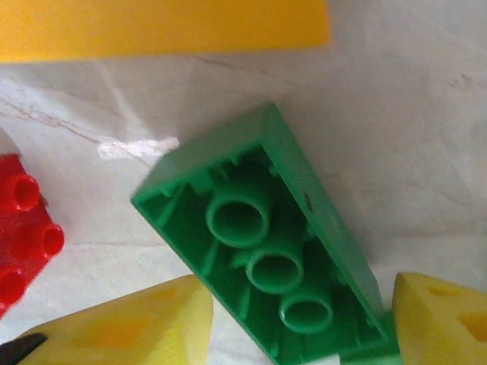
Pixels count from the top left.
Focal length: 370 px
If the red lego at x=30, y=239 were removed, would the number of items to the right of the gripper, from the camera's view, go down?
No
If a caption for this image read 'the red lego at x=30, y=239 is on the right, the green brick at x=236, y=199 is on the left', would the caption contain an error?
Yes
